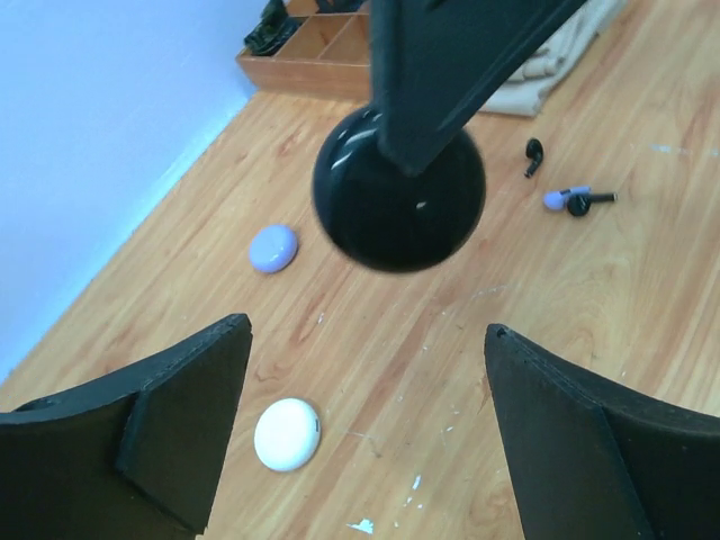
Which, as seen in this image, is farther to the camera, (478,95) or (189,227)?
(189,227)

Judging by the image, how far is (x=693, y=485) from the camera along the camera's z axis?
5.3 cm

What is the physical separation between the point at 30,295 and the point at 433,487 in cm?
54.8

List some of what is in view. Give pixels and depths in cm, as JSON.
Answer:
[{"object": "lilac case", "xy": [273, 248], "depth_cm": 41.1}, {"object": "black earbud", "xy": [534, 154], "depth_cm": 35.6}, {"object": "lilac earbud", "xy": [560, 198], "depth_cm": 31.9}, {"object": "black case", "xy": [399, 191], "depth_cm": 11.5}, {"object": "white case", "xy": [287, 433], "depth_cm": 30.3}]

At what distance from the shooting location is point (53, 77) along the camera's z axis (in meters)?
0.489

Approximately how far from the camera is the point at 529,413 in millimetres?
105

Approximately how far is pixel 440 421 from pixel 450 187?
8.12 inches

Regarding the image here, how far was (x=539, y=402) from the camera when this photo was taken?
0.099 m

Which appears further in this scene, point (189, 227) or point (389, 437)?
point (189, 227)

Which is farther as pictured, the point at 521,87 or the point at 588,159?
the point at 521,87

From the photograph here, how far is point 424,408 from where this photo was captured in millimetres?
291

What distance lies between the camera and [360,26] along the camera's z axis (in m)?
0.533

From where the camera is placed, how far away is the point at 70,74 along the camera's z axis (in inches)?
19.66

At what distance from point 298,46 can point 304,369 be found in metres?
0.438

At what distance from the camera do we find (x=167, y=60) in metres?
0.567

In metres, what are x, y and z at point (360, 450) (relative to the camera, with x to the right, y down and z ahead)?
(-0.004, 0.119, 0.295)

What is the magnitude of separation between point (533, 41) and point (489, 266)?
0.791 feet

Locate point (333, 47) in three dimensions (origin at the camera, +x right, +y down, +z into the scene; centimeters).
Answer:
(-4.0, -26.9, 52.0)
